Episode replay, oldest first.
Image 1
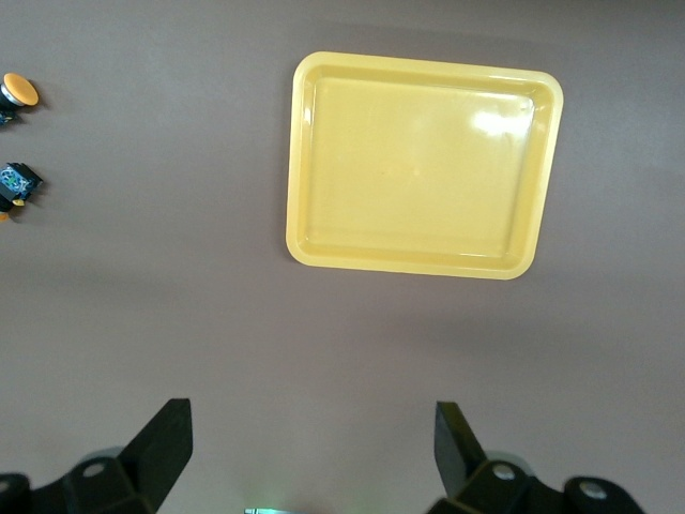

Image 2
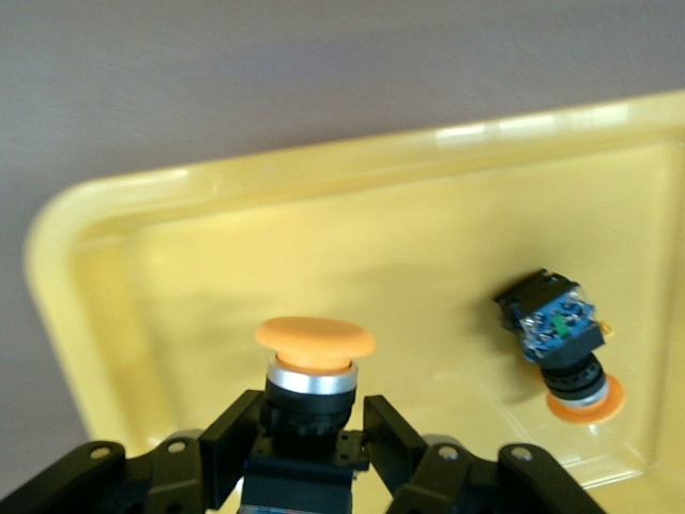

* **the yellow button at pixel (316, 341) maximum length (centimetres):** 4
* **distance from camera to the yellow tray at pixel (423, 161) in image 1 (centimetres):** 55
